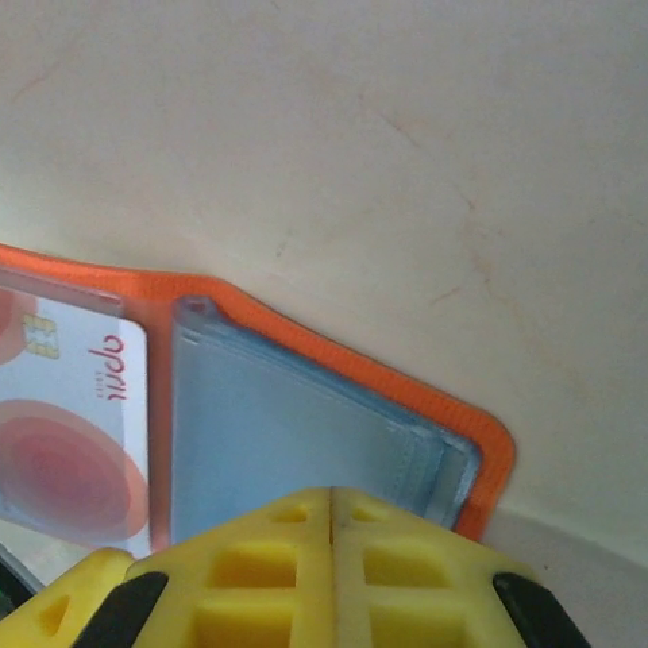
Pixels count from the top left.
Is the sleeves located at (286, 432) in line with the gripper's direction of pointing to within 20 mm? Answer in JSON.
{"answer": true}
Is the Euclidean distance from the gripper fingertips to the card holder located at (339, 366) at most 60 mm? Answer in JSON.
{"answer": true}
